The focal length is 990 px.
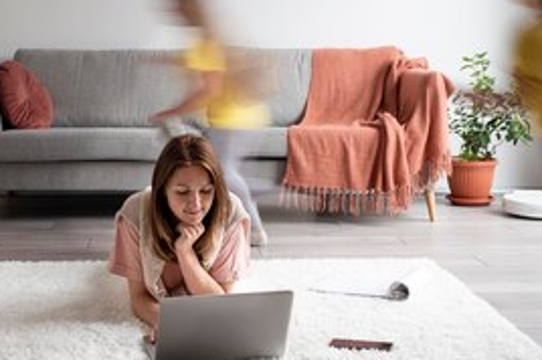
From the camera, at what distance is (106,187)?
172 inches

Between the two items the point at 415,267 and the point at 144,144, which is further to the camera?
the point at 144,144

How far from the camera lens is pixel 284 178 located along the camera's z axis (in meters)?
4.42

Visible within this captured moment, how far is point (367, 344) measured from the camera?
2427mm

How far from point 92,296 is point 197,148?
2.60 ft

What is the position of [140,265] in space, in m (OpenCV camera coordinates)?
(-0.33, 0.21, 2.48)

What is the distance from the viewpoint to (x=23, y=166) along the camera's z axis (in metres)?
4.34

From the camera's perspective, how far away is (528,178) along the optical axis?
5552 mm

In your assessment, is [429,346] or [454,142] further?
[454,142]

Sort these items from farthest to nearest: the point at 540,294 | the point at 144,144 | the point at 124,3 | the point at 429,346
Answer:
the point at 124,3 → the point at 144,144 → the point at 540,294 → the point at 429,346

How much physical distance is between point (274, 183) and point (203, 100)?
1.14 metres

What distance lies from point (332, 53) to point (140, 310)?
286 cm

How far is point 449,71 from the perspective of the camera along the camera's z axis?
214 inches

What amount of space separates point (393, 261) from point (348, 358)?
1.23 m

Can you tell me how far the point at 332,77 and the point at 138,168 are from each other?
3.94ft

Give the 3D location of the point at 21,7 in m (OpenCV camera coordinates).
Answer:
(-1.34, -0.93, 5.20)

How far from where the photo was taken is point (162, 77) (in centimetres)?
504

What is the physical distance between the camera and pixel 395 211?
4.55 m

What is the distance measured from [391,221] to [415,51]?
1.27 meters

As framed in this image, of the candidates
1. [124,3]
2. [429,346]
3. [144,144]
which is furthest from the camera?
[124,3]

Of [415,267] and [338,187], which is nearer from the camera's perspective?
[415,267]

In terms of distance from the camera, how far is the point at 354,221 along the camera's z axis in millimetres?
4555

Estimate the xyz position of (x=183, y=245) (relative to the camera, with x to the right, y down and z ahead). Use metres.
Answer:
(-0.21, 0.15, 2.32)
